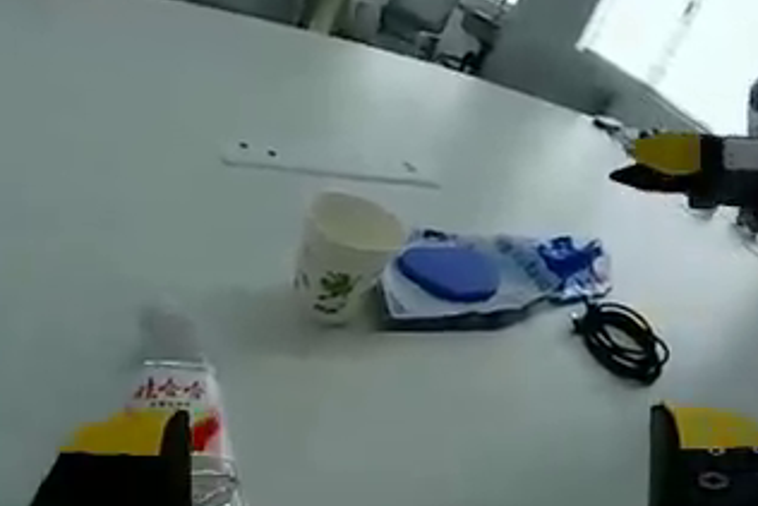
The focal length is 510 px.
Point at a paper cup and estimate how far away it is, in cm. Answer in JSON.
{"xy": [327, 255], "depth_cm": 33.1}
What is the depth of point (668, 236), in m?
0.945
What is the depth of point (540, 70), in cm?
310.9
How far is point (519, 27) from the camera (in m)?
3.267
